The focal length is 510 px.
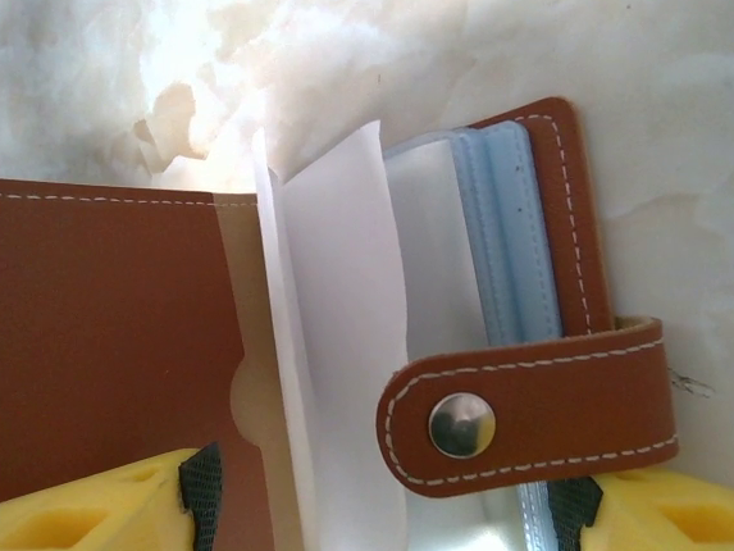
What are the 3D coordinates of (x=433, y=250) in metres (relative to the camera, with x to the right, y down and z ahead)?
(0.014, -0.005, 0.102)

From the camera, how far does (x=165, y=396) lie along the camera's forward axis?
0.339 feet

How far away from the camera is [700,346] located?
8.2 cm

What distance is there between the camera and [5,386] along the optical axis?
8.5cm

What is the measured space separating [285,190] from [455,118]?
44mm

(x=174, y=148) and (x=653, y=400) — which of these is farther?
(x=174, y=148)

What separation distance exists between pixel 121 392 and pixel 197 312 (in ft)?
0.075

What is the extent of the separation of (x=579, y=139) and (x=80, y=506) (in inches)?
3.86

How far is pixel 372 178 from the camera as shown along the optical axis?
107 millimetres

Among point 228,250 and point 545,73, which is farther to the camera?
point 228,250

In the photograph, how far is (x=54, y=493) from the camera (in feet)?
0.241

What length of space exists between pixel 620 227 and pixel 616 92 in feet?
0.076

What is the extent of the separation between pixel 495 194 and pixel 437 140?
1.6cm

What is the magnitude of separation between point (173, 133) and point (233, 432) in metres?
0.108

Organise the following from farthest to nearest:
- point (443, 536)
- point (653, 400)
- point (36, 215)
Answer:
point (443, 536)
point (36, 215)
point (653, 400)

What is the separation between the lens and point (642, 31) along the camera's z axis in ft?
0.270

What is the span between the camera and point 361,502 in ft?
0.357

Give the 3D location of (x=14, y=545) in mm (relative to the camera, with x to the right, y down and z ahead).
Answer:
(-45, 34, 64)

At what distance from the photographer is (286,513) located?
119 mm

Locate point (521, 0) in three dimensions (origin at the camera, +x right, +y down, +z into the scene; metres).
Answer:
(0.029, -0.052, 0.094)

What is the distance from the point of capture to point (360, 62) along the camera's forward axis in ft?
0.392

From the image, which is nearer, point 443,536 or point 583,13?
point 583,13

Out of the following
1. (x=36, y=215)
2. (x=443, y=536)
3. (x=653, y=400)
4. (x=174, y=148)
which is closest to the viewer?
(x=653, y=400)
